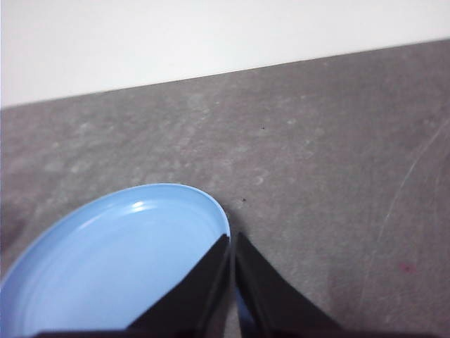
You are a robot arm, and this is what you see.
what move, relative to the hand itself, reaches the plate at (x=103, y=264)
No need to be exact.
Should be 12 cm left, 11 cm down and 13 cm forward.
